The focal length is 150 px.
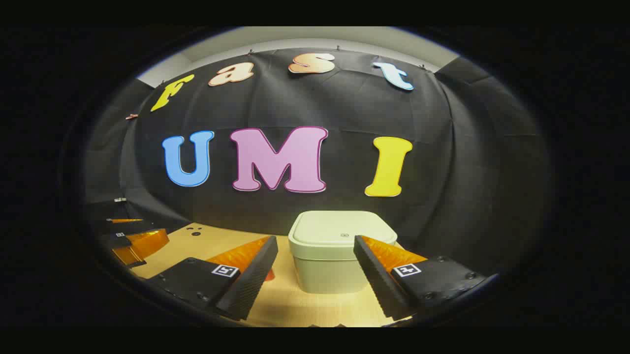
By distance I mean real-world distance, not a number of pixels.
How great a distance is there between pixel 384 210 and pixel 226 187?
2.328ft

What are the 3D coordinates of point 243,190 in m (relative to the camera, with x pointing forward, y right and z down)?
(0.570, -0.299, 0.006)

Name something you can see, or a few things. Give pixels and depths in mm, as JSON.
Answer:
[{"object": "lidded garbage bin", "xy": [340, 251], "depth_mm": 249}]

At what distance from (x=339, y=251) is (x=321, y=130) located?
1.412ft

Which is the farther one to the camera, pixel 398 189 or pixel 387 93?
pixel 398 189

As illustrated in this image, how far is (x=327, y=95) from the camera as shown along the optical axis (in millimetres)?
428

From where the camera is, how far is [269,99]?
16.73 inches

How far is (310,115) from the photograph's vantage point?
0.461 metres

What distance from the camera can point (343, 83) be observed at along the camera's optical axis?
0.408m

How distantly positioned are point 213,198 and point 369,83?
35.50 inches

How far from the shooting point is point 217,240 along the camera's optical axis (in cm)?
60.4

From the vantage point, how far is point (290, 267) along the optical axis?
0.492 m

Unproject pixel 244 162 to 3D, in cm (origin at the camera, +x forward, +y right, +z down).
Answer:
(52.1, -27.2, -11.5)

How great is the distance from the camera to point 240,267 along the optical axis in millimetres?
76

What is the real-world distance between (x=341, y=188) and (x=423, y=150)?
0.427 m

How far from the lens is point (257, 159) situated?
518 mm

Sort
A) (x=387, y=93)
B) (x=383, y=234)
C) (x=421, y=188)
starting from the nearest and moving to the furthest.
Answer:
1. (x=383, y=234)
2. (x=387, y=93)
3. (x=421, y=188)

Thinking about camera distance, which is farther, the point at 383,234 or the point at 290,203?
the point at 290,203
